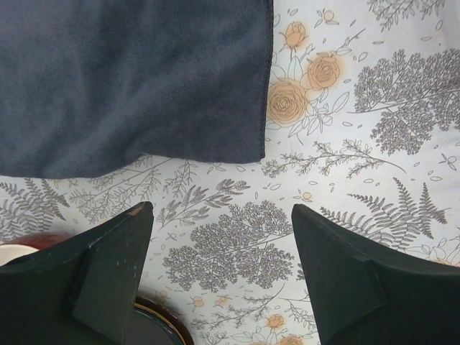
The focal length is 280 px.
Which way should the end effector shift to line up with the navy cloth at (109, 82), left or right?
1. right 2. left
2. left
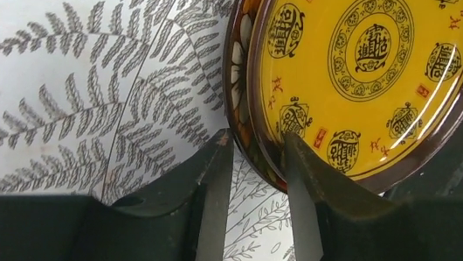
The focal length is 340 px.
Which way should the end effector shift to line up with the plate at (376, 28), left or right?
1. right 2. left
1. right
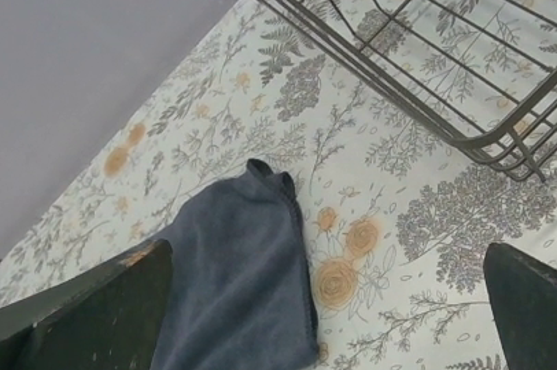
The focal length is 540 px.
Which way should the end effector shift to line up with the dark navy cloth at (240, 321), left or right?
1. right 2. left
2. left
